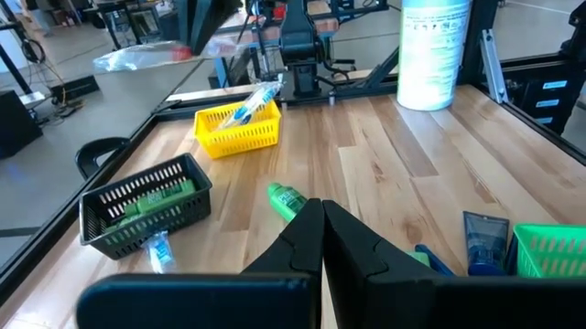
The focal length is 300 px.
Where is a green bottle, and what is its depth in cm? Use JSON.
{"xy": [287, 201], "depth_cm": 38.0}
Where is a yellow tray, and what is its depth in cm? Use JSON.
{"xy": [241, 138], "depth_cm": 52.0}
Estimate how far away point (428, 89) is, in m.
0.55
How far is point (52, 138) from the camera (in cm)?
294.3
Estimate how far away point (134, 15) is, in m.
4.79
